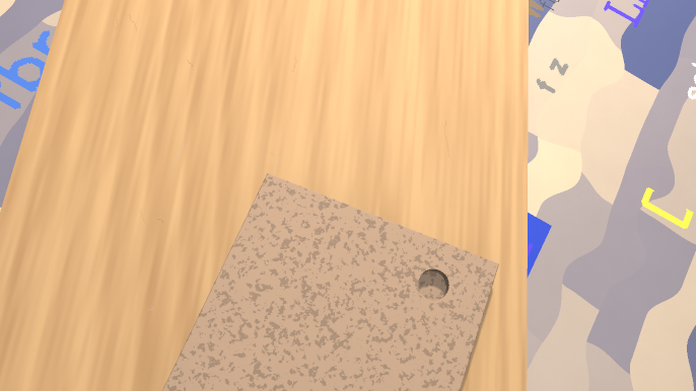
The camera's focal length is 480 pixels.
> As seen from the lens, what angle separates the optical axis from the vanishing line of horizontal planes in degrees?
72
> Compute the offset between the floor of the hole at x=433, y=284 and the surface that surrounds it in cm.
0.6
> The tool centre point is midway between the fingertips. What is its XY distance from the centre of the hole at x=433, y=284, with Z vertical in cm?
6.9
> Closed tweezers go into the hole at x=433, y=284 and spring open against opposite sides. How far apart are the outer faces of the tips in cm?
1.5
